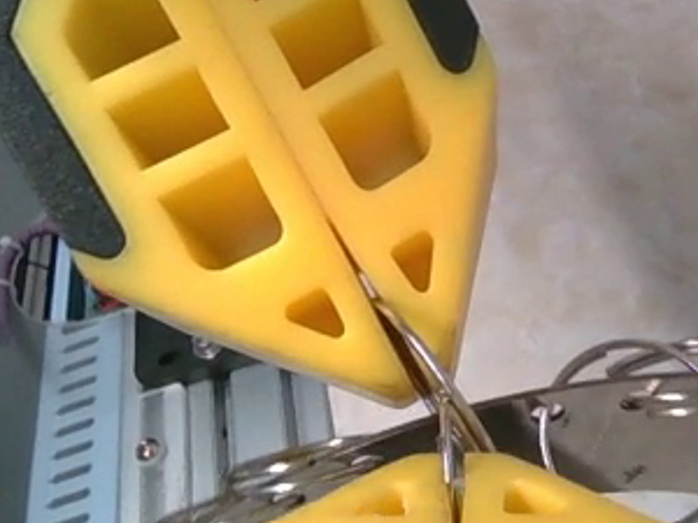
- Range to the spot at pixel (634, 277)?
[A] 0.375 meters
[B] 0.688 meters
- A
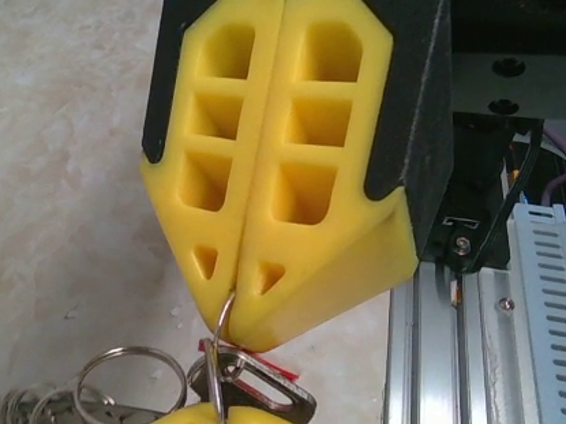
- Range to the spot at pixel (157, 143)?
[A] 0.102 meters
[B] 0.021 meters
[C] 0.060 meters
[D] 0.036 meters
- A
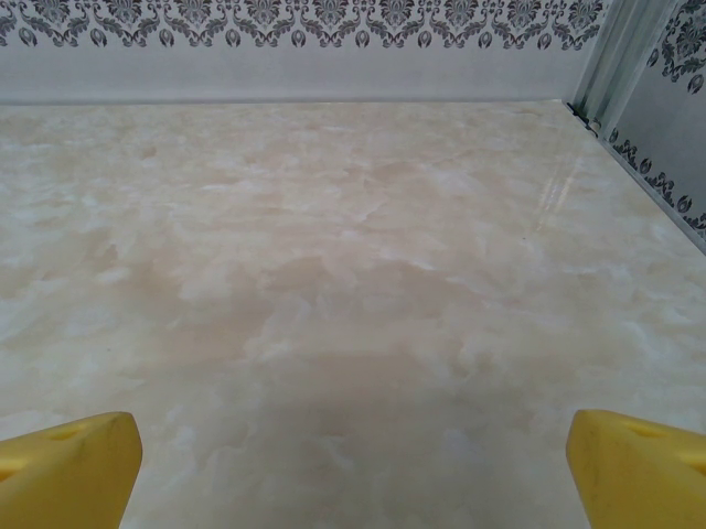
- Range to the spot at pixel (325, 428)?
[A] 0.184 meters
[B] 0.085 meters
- A
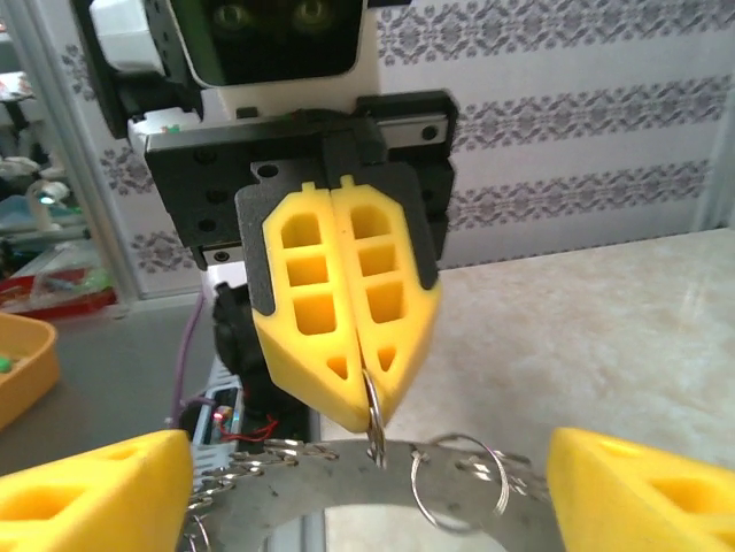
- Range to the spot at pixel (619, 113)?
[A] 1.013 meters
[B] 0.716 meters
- B
